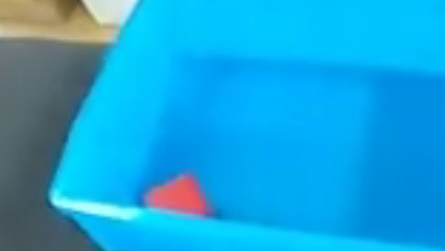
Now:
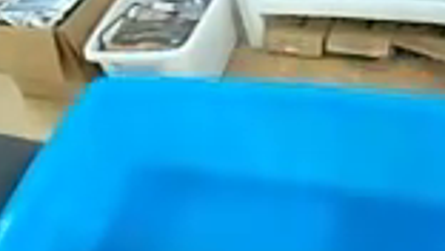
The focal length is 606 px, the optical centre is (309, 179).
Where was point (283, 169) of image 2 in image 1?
[317, 57]
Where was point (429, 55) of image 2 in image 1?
out of view
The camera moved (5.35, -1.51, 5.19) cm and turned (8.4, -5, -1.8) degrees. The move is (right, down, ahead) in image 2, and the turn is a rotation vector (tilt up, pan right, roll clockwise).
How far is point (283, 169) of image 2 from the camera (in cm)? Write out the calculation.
Same point in image 1: (317, 57)
Lens distortion: small
Corrected for the turn = (317, 57) rotated by (-8.4, 5, 1.8) degrees = (372, 148)
Disparity in x = 372 − 283 = 89 px
Pixels from centre = 372 − 309 = 63 px
Depth = (focal length × move right − pixels from centre × move ahead) / disparity = (606 × 5.35 − 63 × 5.19) / 89 = (3242.1 − 326.97) / 89 = 2915.13 / 89 = 32.8 cm
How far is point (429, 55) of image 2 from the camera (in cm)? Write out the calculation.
Same point in image 1: out of view, so can't triangulate
Depth ≈ 145.9 cm
